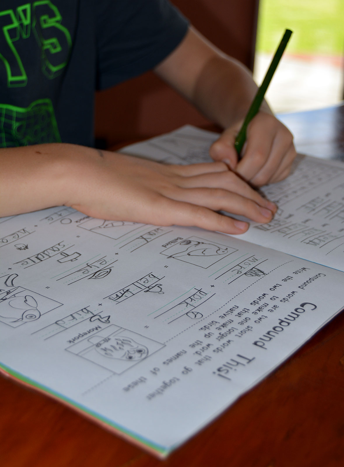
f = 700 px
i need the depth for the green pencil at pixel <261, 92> about 60.0 centimeters
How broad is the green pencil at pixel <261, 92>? about 0.7 centimeters
